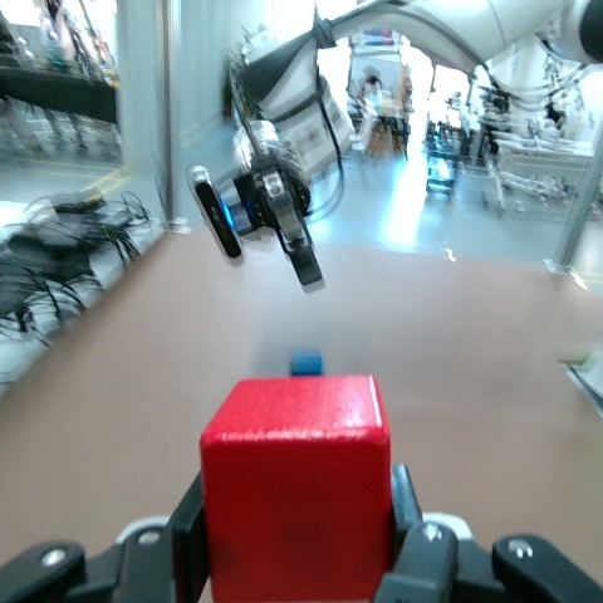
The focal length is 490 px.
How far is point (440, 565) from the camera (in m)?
0.102
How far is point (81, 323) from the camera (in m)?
0.891
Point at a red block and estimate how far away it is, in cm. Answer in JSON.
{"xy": [297, 446], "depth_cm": 12.3}
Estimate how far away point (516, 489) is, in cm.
64.1
